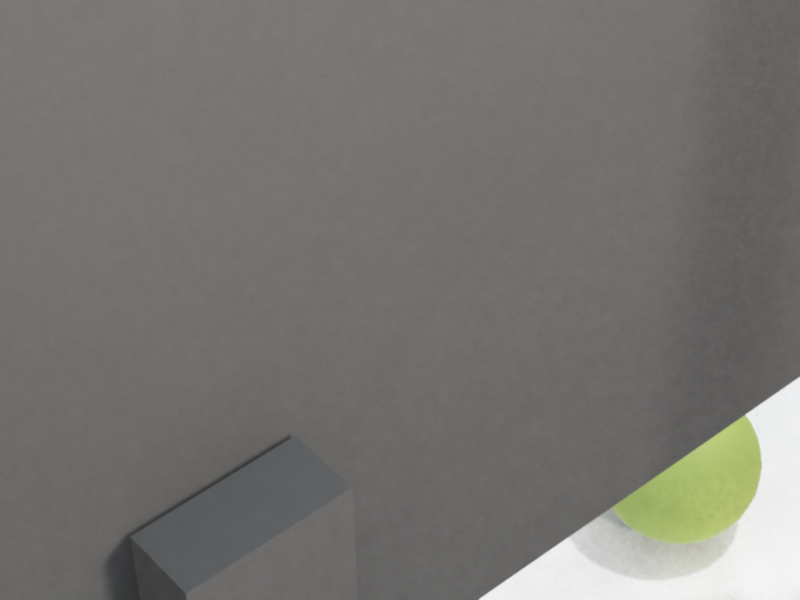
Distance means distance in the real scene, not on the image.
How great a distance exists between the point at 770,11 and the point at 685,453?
0.606 ft

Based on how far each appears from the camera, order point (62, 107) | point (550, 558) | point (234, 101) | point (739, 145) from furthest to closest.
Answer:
1. point (550, 558)
2. point (739, 145)
3. point (234, 101)
4. point (62, 107)

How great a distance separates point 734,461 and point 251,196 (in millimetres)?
409

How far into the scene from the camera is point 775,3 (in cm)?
61.8

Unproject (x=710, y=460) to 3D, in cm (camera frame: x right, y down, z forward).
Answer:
(12.9, 6.6, 86.0)

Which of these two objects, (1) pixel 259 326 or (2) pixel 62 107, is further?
(1) pixel 259 326

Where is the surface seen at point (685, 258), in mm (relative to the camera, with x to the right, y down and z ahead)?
(91, -13, 664)

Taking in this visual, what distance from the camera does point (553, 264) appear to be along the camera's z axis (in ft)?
2.01

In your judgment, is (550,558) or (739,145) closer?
(739,145)

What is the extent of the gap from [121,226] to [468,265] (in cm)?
13.3

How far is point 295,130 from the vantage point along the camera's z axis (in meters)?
0.51

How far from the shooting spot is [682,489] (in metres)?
0.86

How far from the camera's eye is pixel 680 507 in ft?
2.83

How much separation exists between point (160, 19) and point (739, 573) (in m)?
0.51

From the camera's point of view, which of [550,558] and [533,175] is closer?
[533,175]

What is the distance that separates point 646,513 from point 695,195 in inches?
9.99

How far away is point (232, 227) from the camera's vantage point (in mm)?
508

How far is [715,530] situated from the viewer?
2.874 ft

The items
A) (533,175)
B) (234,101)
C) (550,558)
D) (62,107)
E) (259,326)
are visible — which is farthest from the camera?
(550,558)

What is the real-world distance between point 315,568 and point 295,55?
0.496 feet

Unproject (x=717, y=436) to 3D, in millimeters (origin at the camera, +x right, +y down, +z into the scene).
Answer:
(132, 57, 864)

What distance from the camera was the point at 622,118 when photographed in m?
0.60

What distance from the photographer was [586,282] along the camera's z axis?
632 mm
